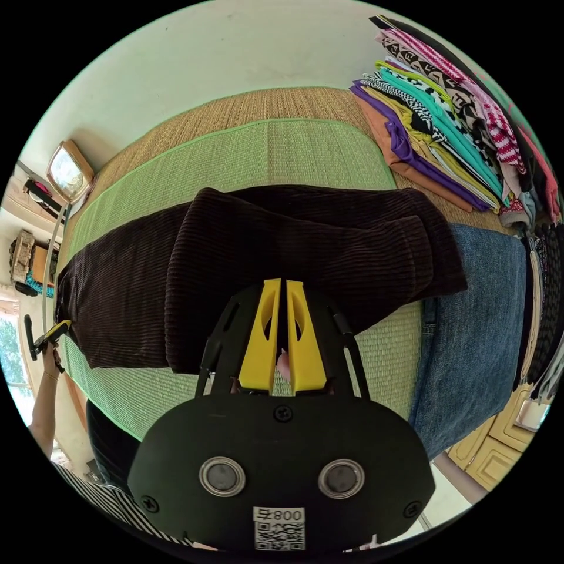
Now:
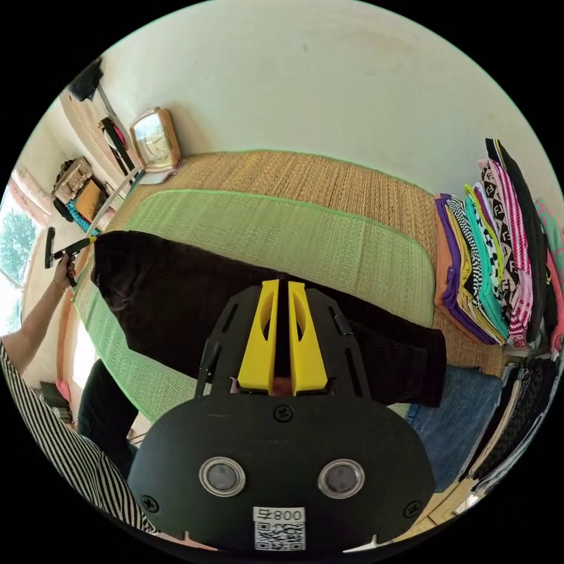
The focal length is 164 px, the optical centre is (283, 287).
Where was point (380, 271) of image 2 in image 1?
[300, 154]
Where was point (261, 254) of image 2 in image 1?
[162, 200]
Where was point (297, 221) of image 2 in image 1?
[193, 155]
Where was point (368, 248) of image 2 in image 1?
[277, 140]
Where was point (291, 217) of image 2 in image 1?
[187, 155]
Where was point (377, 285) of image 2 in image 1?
[300, 167]
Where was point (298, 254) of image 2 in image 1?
[197, 180]
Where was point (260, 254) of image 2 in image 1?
[161, 201]
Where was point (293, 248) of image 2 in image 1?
[192, 178]
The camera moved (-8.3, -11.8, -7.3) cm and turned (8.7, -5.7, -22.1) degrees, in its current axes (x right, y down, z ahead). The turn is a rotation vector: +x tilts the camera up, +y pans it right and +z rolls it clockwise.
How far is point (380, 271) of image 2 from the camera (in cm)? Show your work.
Match in image 1: (300, 154)
Lens distortion: too large to triangulate
Depth by eye ≈ 31.0 cm
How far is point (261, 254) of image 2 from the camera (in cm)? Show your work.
Match in image 1: (162, 200)
Lens distortion: too large to triangulate
Depth by eye ≈ 35.1 cm
